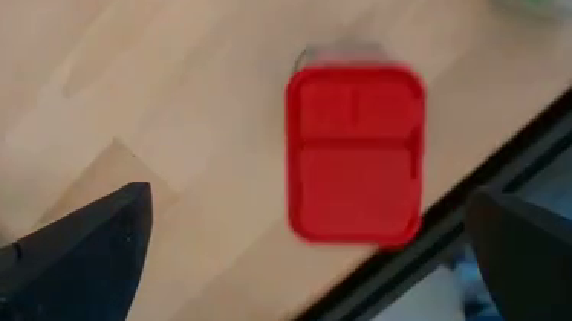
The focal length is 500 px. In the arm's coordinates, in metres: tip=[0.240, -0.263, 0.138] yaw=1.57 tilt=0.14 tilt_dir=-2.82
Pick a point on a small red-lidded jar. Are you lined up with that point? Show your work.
Small red-lidded jar: at (357, 97)
Where the gripper would land: (299, 135)
Offset right in the image ≈ 0.019 m
Offset up in the image ≈ 0.013 m
Image right, in the arm's axes = (cos(yaw), sin(yaw)) = (cos(1.57), sin(1.57)) = (0.001, 1.000)
Image up, in the arm's axes = (-sin(yaw), cos(yaw)) = (-1.000, 0.001)
Move = offset right × image right + offset up × image up = 0.019 × (0.001, 1.000) + 0.013 × (-1.000, 0.001) = (-0.013, 0.019) m
New position = tip + move = (0.240, -0.263) + (-0.013, 0.019) = (0.227, -0.244) m
Distance to move = √((-0.013)² + 0.019²) = 0.023 m
Lined up (within 0.02 m)? 0.023 ≥ 0.02, so no
